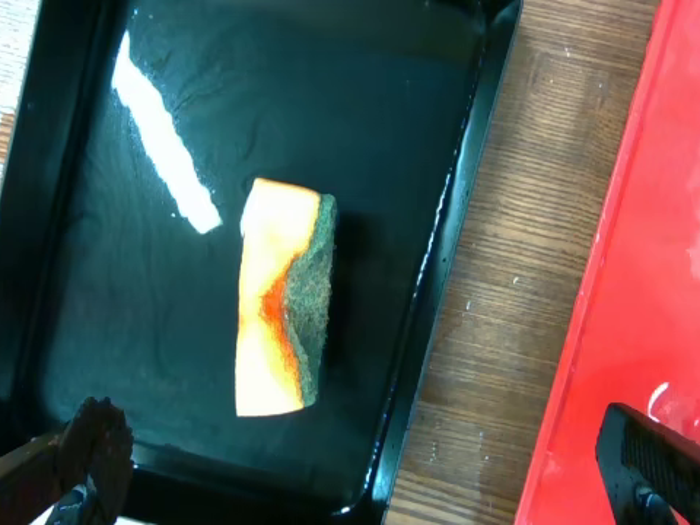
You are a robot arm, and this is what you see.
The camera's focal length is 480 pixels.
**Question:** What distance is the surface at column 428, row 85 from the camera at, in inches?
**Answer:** About 8.8 inches.

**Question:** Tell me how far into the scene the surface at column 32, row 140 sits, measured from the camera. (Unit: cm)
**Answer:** About 20.5 centimetres.

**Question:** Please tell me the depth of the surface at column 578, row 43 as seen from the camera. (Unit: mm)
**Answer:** About 227 millimetres.

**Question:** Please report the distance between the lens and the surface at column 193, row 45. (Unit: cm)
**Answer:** About 22.6 centimetres.

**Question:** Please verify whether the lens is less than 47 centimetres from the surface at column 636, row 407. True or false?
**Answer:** True.

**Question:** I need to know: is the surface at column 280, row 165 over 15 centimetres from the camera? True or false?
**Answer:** True.

